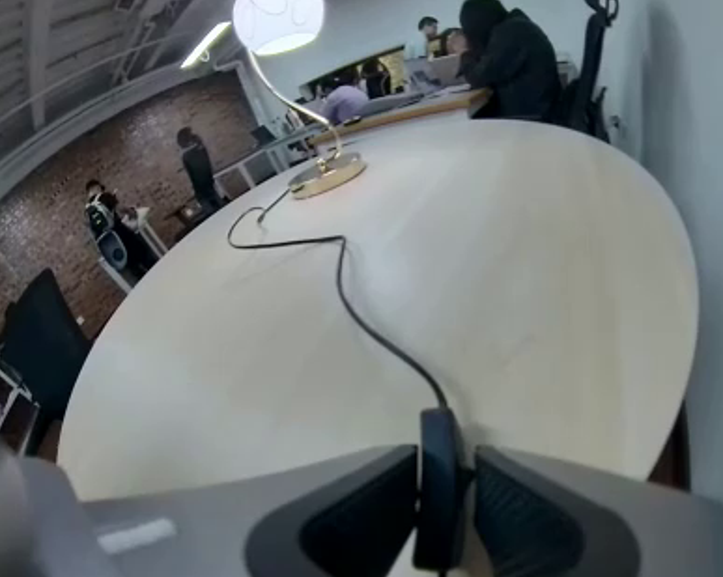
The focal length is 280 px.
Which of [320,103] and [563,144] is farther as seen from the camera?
[320,103]

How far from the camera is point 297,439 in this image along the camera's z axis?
14.8 cm

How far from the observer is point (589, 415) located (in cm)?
8.7

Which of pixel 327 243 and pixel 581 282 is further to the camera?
pixel 327 243

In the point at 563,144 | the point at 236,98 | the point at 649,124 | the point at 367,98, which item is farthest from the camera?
the point at 236,98

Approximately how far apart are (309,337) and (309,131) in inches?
113.07

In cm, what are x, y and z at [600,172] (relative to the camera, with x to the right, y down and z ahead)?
(25.1, -13.8, 22.8)

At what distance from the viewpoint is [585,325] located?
4.65 inches

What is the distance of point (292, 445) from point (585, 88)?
141.4cm

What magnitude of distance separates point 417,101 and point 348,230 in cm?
124.6

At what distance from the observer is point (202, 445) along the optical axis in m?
0.178

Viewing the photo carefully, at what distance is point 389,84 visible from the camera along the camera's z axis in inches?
90.24

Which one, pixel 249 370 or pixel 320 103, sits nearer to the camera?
pixel 249 370

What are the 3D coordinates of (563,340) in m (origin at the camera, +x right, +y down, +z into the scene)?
(0.103, 0.026, 0.119)

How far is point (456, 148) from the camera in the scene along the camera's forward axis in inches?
17.40

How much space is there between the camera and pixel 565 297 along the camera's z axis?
0.450 feet

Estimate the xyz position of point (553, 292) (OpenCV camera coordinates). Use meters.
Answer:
(0.115, 0.000, 0.144)

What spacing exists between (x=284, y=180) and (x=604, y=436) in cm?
83.1

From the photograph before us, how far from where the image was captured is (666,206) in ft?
0.494

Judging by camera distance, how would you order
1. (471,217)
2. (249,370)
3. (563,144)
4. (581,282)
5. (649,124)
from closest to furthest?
(581,282) → (249,370) → (471,217) → (563,144) → (649,124)

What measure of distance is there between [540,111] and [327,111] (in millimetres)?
2160

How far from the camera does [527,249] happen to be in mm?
183

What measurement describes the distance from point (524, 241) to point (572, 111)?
1.183 m
